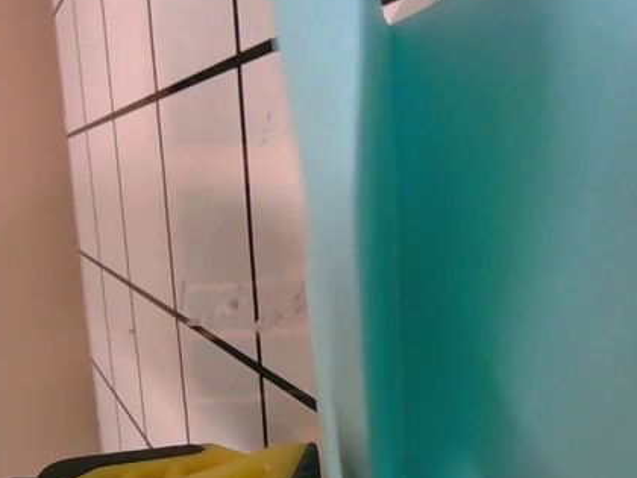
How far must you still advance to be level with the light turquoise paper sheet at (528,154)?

22 millimetres.

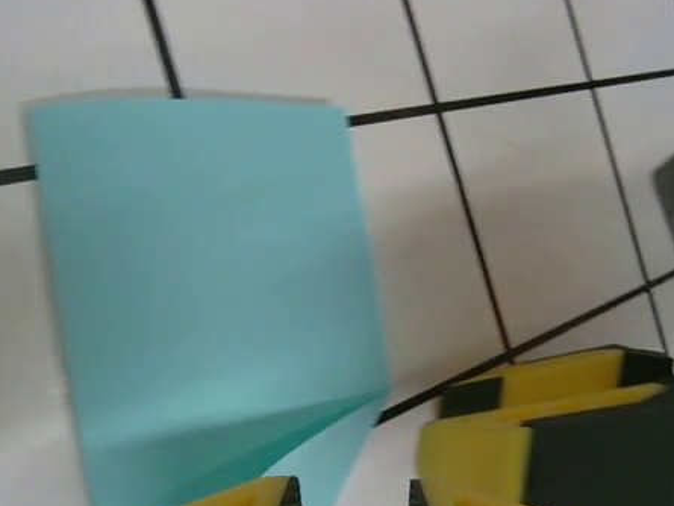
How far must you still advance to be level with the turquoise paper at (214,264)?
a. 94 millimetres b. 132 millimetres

a

